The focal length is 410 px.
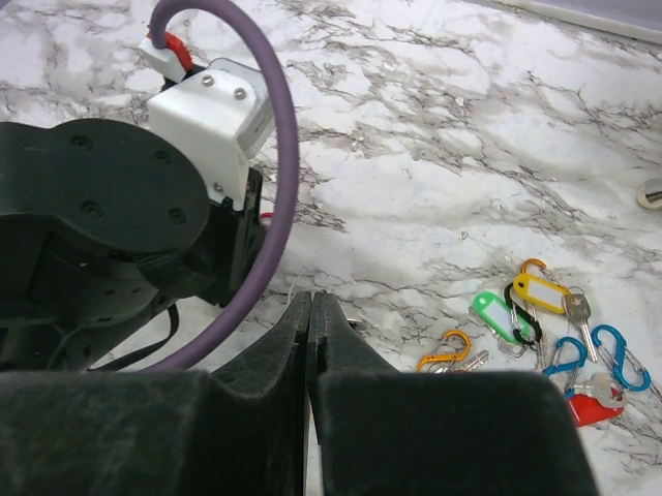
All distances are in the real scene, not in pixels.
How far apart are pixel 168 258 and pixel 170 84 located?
11.8cm

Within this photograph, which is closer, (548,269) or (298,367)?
(298,367)

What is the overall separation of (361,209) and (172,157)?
23.6cm

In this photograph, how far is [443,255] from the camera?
0.35 meters

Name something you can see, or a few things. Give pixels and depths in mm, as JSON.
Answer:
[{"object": "keys", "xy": [538, 292], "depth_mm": 318}, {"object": "green-headed key", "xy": [495, 313], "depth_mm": 324}]

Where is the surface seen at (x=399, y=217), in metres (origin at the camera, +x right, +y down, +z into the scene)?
(0.060, -0.029, 0.367)

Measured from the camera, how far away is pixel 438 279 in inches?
13.46

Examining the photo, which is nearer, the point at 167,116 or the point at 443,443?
the point at 443,443

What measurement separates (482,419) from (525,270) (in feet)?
1.11

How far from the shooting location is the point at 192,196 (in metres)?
0.15

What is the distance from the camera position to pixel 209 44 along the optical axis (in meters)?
0.47

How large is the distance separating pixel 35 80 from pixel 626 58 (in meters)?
0.66

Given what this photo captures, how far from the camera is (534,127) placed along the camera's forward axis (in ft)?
1.29

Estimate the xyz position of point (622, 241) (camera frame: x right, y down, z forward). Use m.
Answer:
(0.247, -0.007, 0.343)

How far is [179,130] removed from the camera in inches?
8.04

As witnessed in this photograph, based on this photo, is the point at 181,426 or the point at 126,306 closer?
the point at 181,426

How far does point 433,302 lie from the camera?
335 mm

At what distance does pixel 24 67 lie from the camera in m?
0.48
